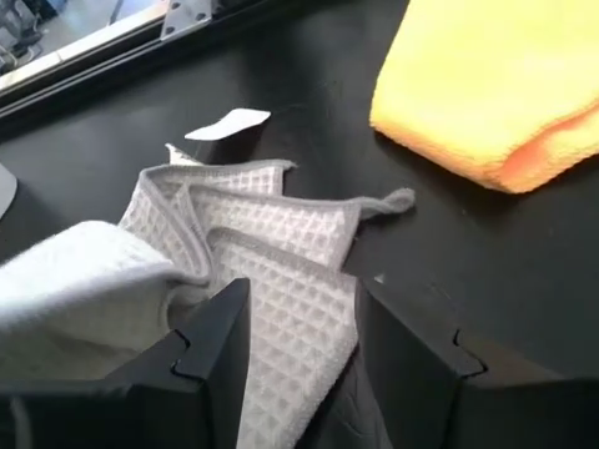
Estimate the distance from the camera to the spot at pixel (293, 273). (in millimetres)
Answer: ~179 mm
Range to the spot at pixel (236, 281)? (in millimetres)
Answer: ~102 mm
What's the z-distance of the spot at pixel (386, 227) from the camera? (in millimetres)
Answer: ~185 mm
